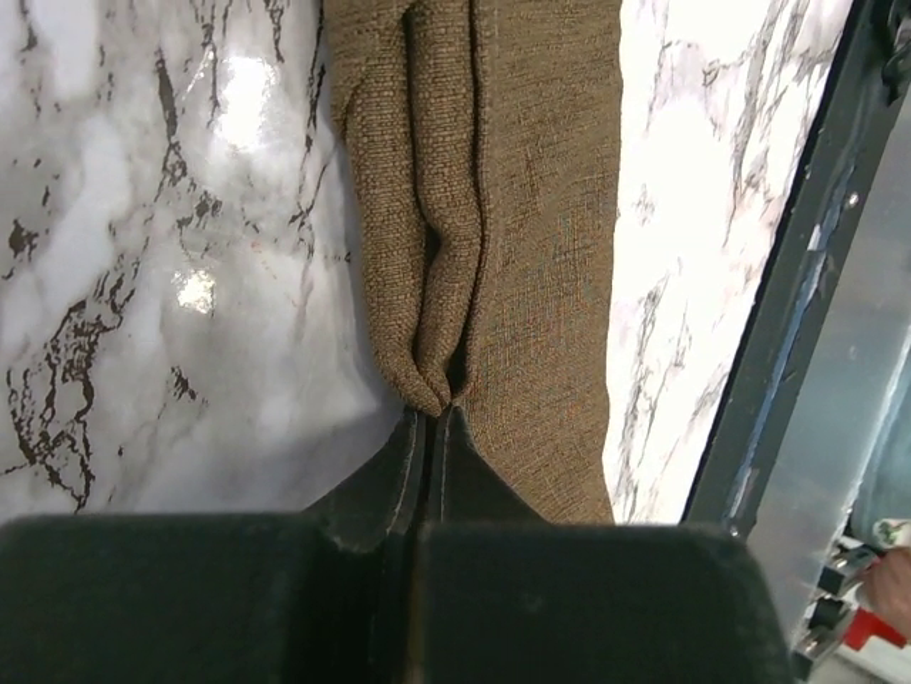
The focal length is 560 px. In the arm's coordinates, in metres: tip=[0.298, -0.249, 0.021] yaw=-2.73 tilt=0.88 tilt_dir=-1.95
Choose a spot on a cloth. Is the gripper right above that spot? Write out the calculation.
Cloth: pixel (476, 110)
Spot straight below the gripper: (418, 410)
Gap right in the image ≈ 0.004 m
Gap up in the image ≈ 0.076 m
Image right, in the arm's axes = (cos(yaw), sin(yaw)) = (cos(-2.73), sin(-2.73)) = (-0.916, -0.400)
Image up, in the arm's axes = (-sin(yaw), cos(yaw)) = (0.400, -0.916)
Move = gap right · image right + gap up · image up = 0.004 · (-0.916, -0.400) + 0.076 · (0.400, -0.916) = (0.027, -0.071) m
Target = tip + move = (0.298, -0.249) + (0.027, -0.071) = (0.325, -0.320) m
Length of the move = √(0.027² + (-0.071)²) = 0.076 m
Lined up (within 0.02 m)? 0.076 ≥ 0.02, so no
